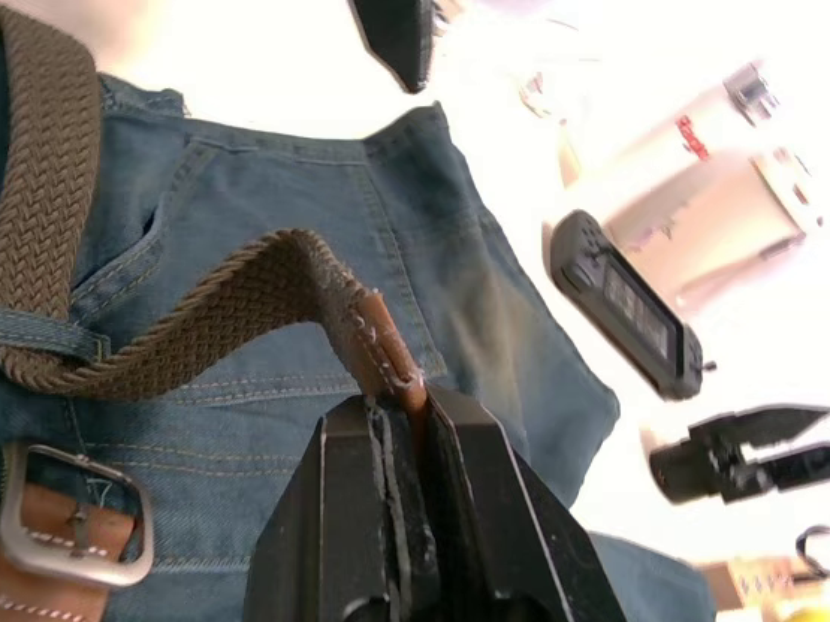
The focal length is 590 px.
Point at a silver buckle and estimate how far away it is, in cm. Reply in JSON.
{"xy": [75, 564], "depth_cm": 14.2}
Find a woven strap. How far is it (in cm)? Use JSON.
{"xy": [284, 280], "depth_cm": 11.9}
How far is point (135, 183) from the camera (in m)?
0.242
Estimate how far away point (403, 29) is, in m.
0.186
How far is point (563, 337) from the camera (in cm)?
46.7
